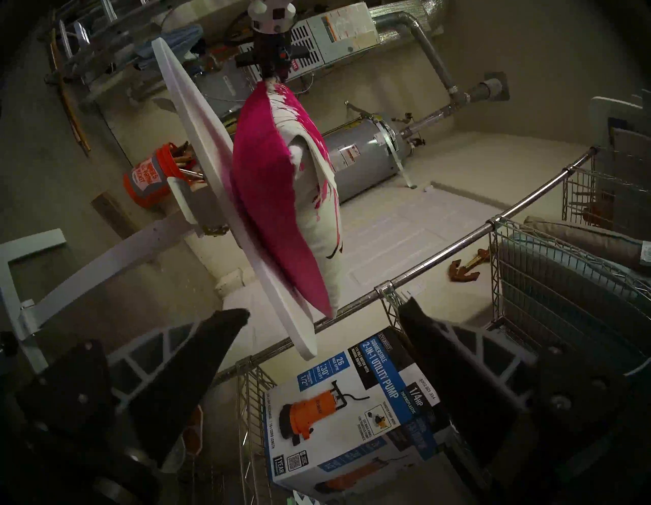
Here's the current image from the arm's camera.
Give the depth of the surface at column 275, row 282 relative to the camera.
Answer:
0.369 metres
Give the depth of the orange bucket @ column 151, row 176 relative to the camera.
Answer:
1.371 metres
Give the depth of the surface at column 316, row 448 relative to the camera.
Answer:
0.384 metres
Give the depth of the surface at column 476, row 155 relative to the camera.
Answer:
2.118 metres
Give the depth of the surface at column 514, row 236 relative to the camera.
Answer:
0.605 metres
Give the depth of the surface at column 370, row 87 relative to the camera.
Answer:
2.429 metres
